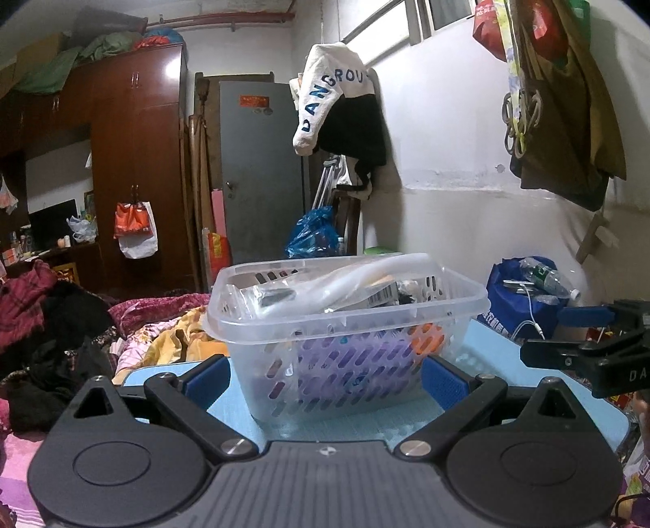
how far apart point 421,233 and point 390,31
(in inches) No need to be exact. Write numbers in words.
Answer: Forty inches
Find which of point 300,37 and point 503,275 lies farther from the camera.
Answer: Point 300,37
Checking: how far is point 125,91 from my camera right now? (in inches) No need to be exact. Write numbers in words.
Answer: Sixty-two inches
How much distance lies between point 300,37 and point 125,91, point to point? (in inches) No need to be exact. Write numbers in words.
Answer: Sixty-four inches
